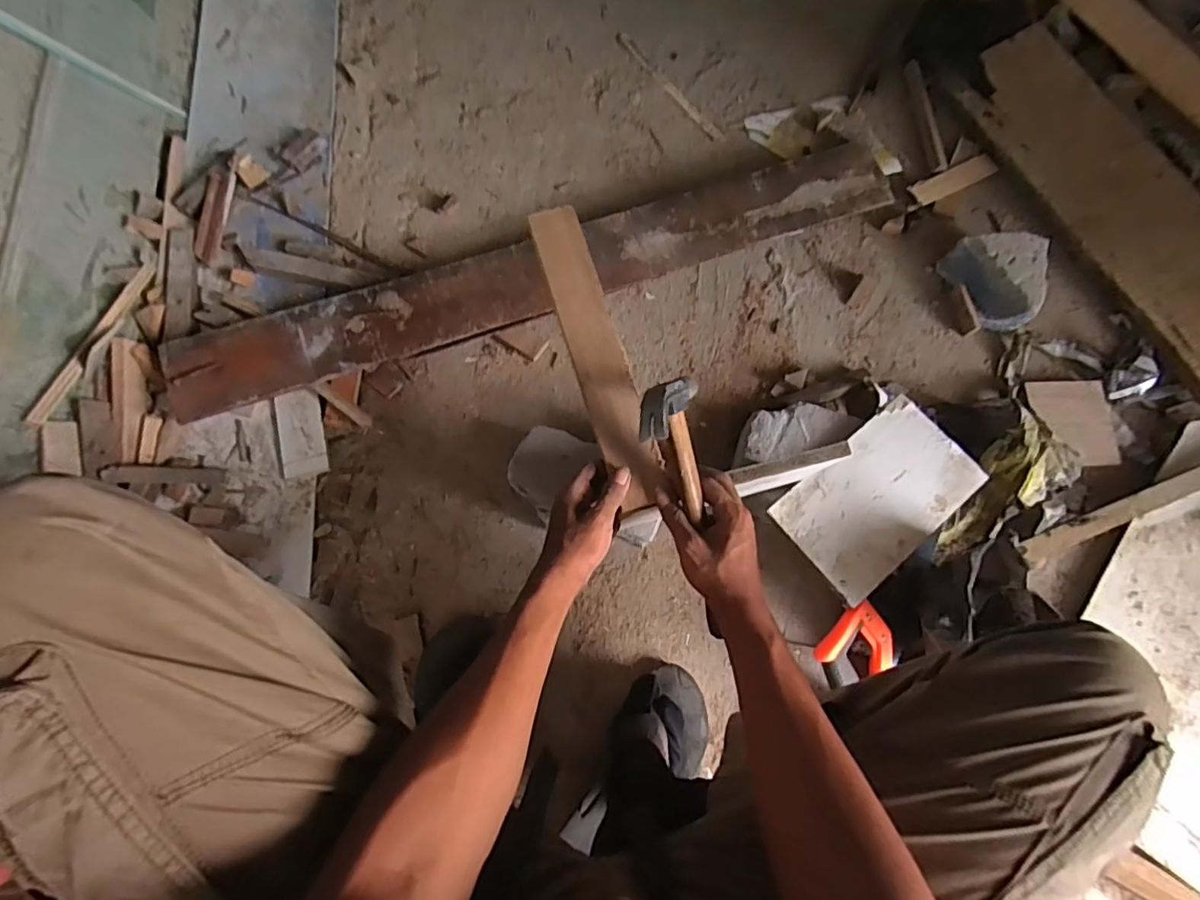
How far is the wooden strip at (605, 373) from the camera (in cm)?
57.9
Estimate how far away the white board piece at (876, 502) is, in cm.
70.5
